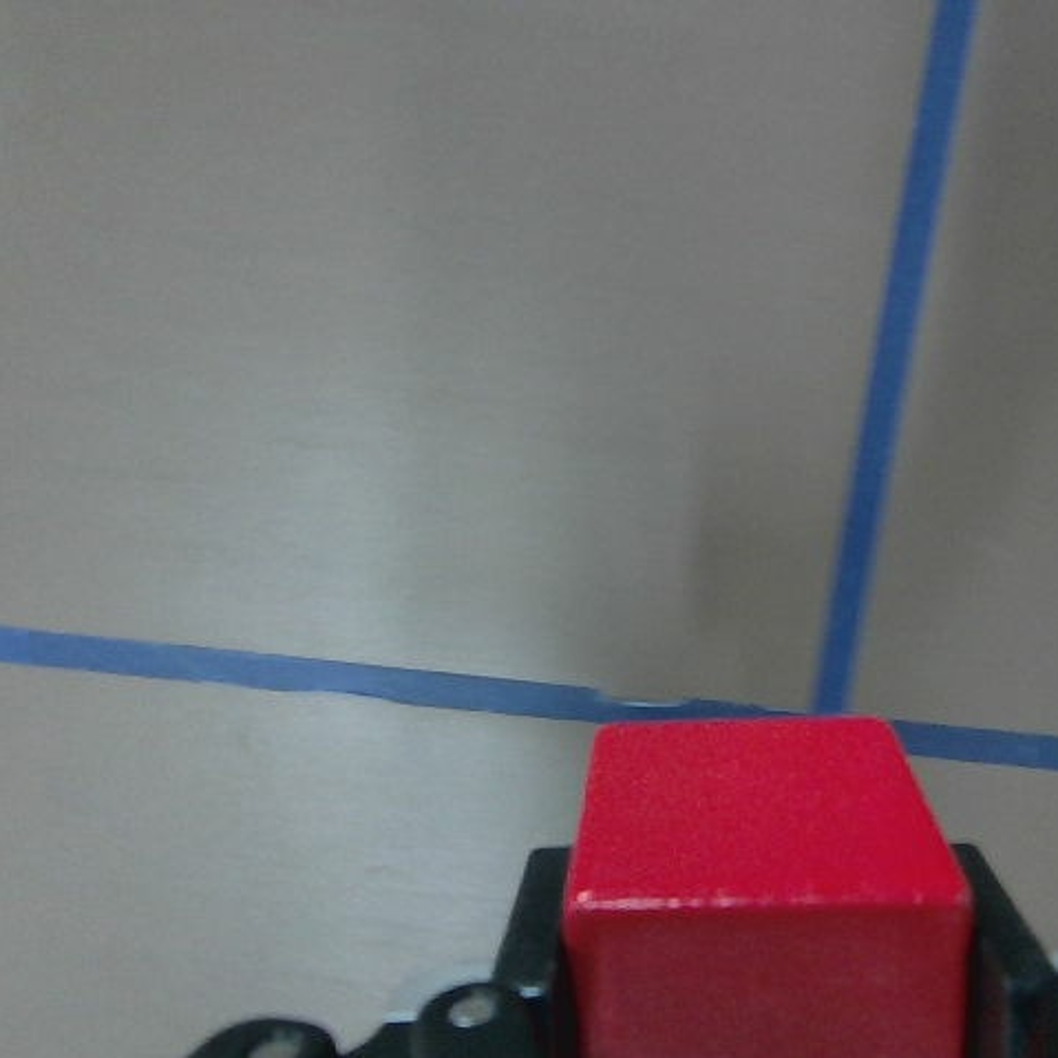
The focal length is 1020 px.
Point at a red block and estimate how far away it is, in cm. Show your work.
Location: (769, 893)
Edges: (568, 889), (966, 889)
Apparent span = 966 - 568 = 398 px
True span: about 4.9 cm
Distance from the camera = focal length * true span / apparent span = 1020 * 4.9 / 398 = 12.6 cm
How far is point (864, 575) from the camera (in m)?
0.283
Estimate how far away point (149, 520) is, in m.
0.283
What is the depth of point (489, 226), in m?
0.268
